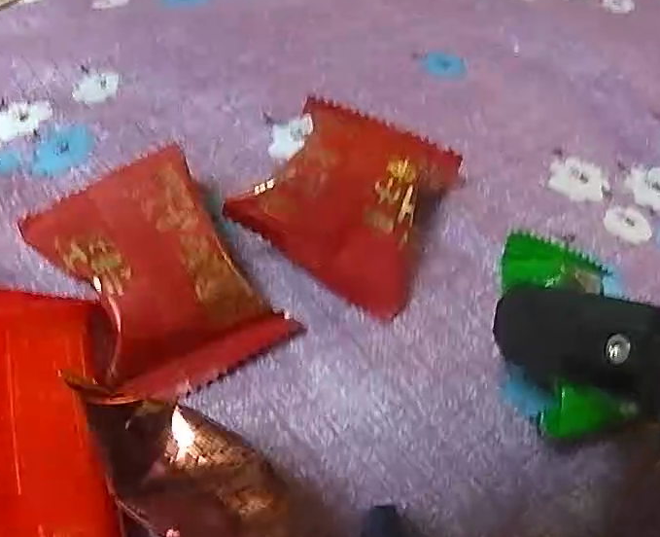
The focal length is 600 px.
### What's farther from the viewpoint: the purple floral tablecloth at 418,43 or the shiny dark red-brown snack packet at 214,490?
the purple floral tablecloth

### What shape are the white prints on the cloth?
Flower shapes

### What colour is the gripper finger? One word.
Black

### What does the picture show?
Several small wrapped packets, mostly red with one green, lie on a purple floral cloth, with a black gripper finger over the green one.

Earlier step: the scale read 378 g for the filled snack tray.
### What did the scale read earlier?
The scale read 378 g.

